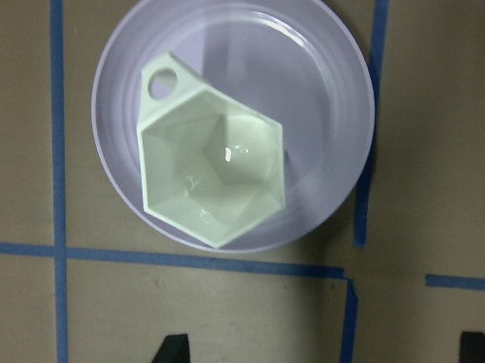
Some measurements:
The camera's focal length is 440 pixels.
Straight-line range from the fingertips to the plate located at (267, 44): 22 cm.
